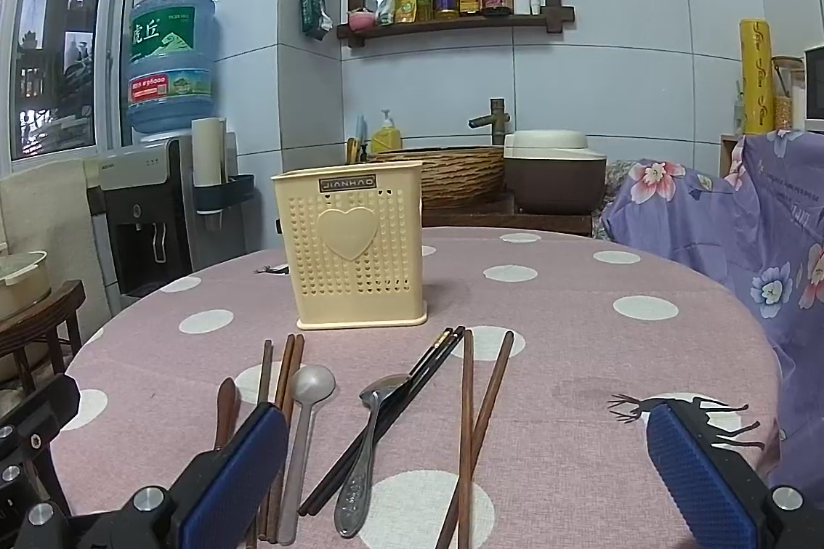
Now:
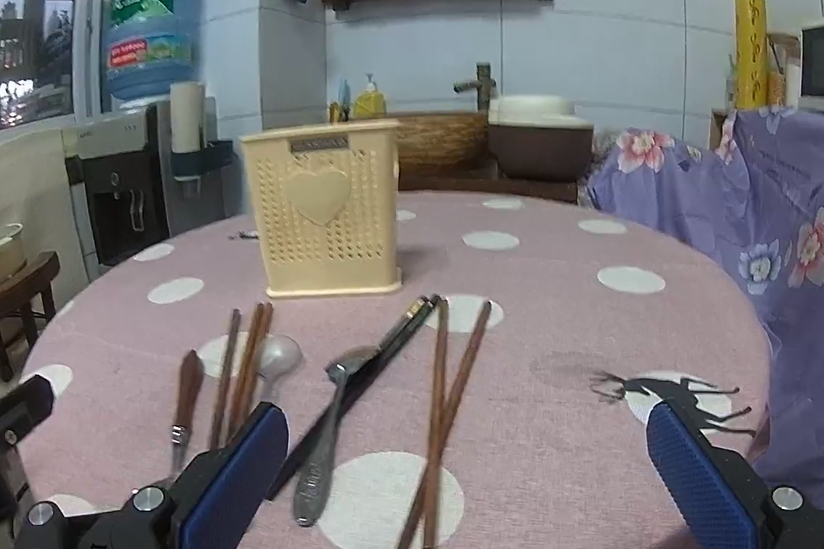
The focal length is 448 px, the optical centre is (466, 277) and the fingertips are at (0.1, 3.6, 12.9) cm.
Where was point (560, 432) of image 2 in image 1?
[582, 450]
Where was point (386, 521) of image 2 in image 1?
[423, 532]
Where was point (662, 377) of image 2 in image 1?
[675, 397]
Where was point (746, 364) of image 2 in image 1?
[756, 382]
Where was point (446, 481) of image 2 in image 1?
[477, 495]
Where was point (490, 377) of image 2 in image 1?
[515, 402]
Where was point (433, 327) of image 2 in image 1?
[458, 356]
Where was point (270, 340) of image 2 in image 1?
[305, 369]
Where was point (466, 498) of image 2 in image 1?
[497, 510]
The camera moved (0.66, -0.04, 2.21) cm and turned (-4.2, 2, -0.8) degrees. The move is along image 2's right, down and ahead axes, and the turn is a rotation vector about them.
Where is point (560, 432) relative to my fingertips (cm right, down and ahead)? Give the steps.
Same point in image 1: (582, 450)
Lens distortion: too large to triangulate
Depth ≈ 23.4 cm
Right of the camera ≈ 5.2 cm
Down from the camera ≈ 8.6 cm
Offset = (right, down, depth) - fingertips = (5.2, 8.6, 23.4) - (0.1, 3.6, 12.9) = (5.1, 5.0, 10.5) cm
Between the fingers? no
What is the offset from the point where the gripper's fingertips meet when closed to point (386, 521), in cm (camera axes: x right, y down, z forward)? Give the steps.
Same point in image 1: (423, 532)
Lens distortion: too large to triangulate
Depth ≈ 17.8 cm
Right of the camera ≈ -3.6 cm
Down from the camera ≈ 11.0 cm
Offset = (right, down, depth) - fingertips = (-3.6, 11.0, 17.8) - (0.1, 3.6, 12.9) = (-3.7, 7.4, 4.9) cm
Between the fingers? no
